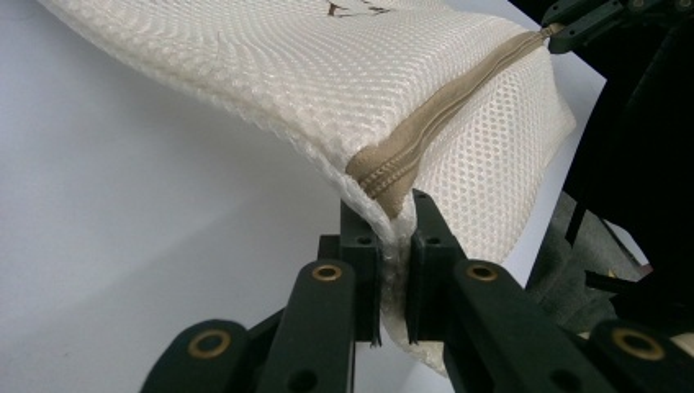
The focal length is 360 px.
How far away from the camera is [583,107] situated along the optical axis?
34.6 cm

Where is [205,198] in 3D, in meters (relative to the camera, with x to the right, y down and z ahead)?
(-0.051, 0.001, 0.127)

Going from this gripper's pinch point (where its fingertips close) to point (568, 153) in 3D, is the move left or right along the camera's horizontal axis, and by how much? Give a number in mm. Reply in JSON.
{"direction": "right", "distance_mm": 162}

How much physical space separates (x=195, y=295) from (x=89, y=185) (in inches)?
1.97

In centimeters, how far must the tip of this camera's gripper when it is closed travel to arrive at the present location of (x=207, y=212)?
6.0

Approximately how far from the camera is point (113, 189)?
0.381 feet

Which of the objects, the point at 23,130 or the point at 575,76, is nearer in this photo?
the point at 23,130

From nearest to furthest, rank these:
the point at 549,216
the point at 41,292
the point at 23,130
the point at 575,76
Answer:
the point at 41,292 → the point at 23,130 → the point at 549,216 → the point at 575,76

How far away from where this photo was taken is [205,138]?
141mm

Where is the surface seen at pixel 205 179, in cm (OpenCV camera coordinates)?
(-5.3, -0.7, 13.2)

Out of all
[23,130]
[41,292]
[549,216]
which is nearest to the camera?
[41,292]

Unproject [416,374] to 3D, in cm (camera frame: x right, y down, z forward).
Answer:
(2.4, 6.3, 12.5)

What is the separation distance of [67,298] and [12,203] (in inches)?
1.34

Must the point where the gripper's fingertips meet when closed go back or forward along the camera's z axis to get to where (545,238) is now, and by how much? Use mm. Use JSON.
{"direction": "forward", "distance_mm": 179}

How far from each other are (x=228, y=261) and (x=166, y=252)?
19 millimetres

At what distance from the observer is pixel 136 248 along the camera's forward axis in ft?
0.357

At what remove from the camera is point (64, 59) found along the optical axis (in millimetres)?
136

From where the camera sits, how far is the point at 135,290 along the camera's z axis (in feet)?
0.336

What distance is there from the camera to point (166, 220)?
117 millimetres

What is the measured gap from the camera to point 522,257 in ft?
0.599

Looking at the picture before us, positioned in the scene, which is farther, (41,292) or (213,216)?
(213,216)

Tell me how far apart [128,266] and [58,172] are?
1.54 inches

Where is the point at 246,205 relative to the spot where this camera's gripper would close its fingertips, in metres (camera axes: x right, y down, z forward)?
(-0.047, -0.004, 0.019)

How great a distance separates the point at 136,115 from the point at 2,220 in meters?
0.054

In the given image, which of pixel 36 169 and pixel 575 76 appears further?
pixel 575 76

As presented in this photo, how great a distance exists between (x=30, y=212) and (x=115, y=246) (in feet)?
0.081

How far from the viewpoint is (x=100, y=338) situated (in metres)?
0.093
